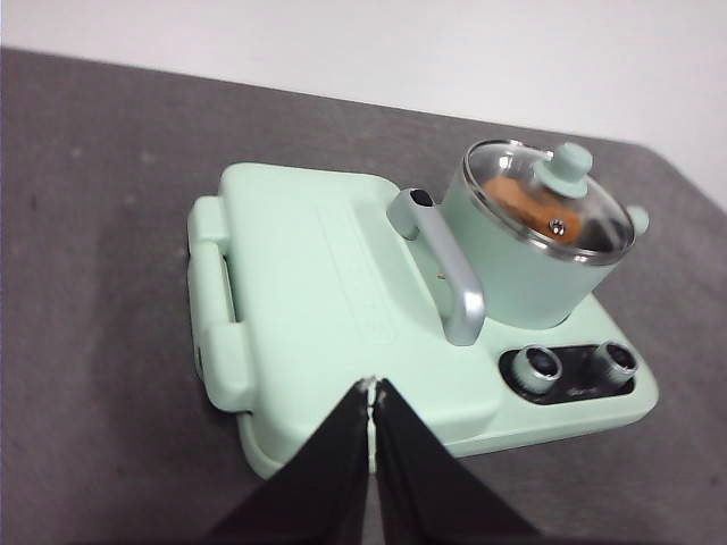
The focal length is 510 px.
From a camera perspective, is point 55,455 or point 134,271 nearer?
point 55,455

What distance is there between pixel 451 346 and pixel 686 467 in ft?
0.929

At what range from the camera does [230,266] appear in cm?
36.7

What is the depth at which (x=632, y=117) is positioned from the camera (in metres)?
0.998

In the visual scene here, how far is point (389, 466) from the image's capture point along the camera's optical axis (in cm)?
9.6

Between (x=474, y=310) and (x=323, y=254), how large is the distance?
0.118 meters

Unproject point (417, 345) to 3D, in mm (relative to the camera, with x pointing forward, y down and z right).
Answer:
(342, 48, 30)

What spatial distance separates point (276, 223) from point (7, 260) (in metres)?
0.209

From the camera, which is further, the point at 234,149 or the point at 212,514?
the point at 234,149

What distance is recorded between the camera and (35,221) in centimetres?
43.2

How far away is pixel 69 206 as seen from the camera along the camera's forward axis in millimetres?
456

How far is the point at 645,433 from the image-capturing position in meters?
0.479

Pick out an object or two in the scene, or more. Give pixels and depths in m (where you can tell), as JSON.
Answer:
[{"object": "brown-orange potato", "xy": [517, 203]}, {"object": "flat mint-green griddle cover", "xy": [308, 285], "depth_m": 0.353}, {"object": "small steamer", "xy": [514, 265], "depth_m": 0.397}, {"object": "silver handle", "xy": [445, 271], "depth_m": 0.358}, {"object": "glass lid", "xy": [548, 204]}]

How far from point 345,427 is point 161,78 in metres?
0.674

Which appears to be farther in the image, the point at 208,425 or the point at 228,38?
the point at 228,38

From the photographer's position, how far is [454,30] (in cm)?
75.7

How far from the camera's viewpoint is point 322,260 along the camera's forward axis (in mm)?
376

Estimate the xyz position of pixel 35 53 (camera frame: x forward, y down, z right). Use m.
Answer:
(0.604, -0.257, -0.393)
